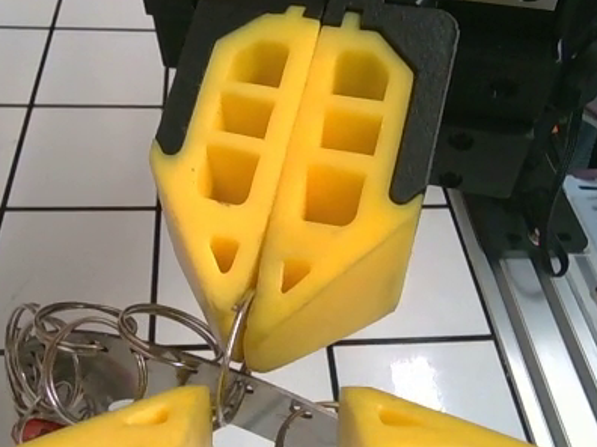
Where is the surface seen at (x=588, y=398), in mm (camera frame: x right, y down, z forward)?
(163, 98, 346)

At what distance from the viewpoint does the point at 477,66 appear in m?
0.14

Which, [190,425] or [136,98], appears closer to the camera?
[190,425]

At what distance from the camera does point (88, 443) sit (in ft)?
0.24

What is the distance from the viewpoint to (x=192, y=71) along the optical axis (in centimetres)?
11.3

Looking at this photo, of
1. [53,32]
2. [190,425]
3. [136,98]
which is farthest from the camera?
[53,32]

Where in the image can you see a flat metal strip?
(258,407)

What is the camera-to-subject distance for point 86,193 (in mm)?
389

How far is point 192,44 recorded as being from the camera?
0.379ft

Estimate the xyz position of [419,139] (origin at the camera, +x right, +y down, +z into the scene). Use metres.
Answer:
(0.021, -0.015, 0.105)

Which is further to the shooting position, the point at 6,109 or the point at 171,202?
the point at 6,109

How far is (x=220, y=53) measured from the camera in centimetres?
11.4

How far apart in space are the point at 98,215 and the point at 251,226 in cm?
30.2

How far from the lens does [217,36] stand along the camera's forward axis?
11.6 centimetres

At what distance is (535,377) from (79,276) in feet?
0.89

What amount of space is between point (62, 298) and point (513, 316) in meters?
0.27

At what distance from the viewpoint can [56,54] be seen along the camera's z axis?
472 mm

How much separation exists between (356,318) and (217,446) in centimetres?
21.6
